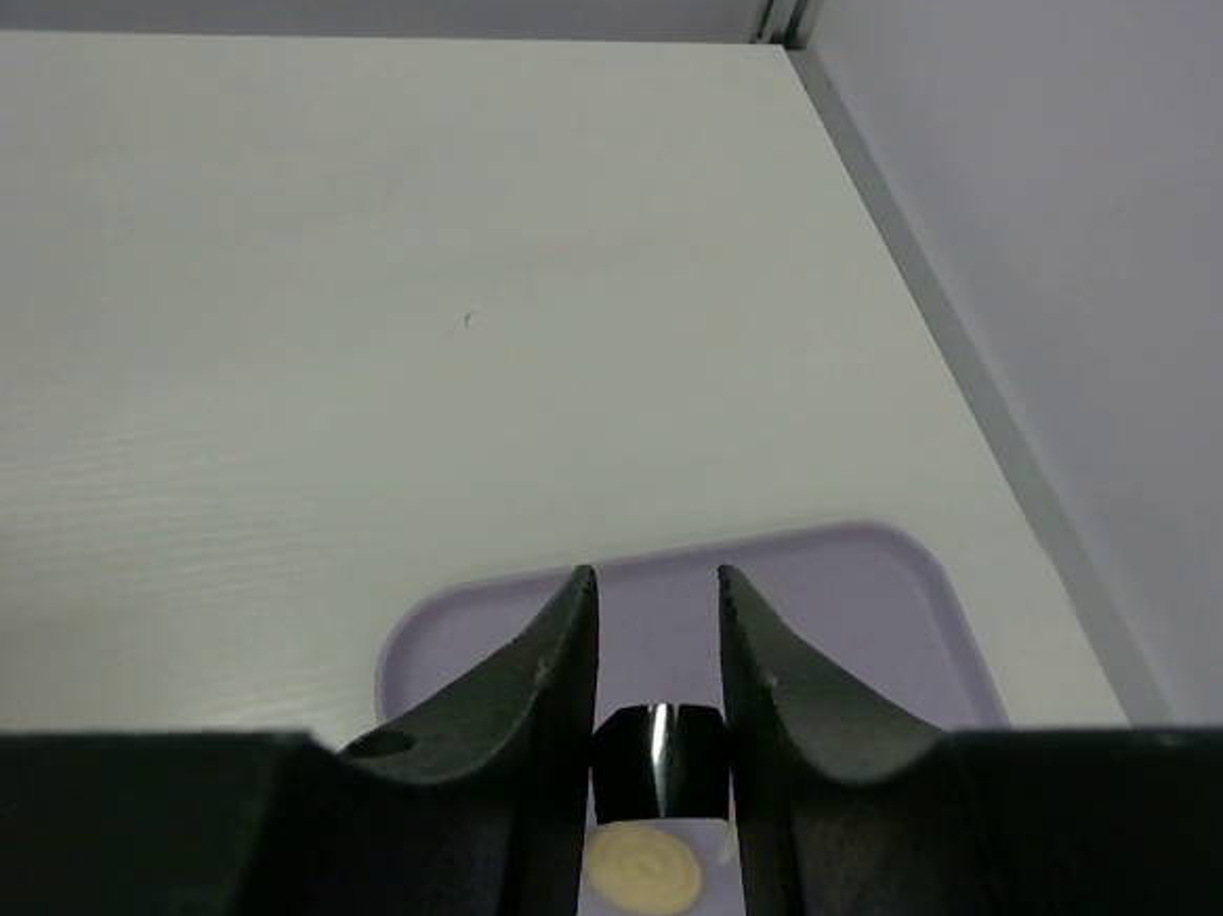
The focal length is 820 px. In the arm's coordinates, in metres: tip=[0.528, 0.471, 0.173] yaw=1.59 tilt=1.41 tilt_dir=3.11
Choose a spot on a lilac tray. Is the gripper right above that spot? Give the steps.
Lilac tray: at (856, 587)
Going straight down, the gripper lands at: (545, 771)
Gap right in the picture ≈ 0.119 m
Gap up in the picture ≈ 0.075 m
Picture right, in the arm's axes = (cos(yaw), sin(yaw)) = (cos(1.59), sin(1.59)) = (-0.019, 1.000)
Picture up, in the arm's axes = (-sin(yaw), cos(yaw)) = (-1.000, -0.019)
Move = gap right * picture right + gap up * picture up = 0.119 * (-0.019, 1.000) + 0.075 * (-1.000, -0.019) = (-0.077, 0.118) m
Target = tip + move = (0.528, 0.471) + (-0.077, 0.118) = (0.451, 0.589) m
Length of the move = sqrt((-0.077)^2 + 0.118^2) = 0.141 m
Lined up (within 0.02 m)? 0.141 >= 0.02, so no
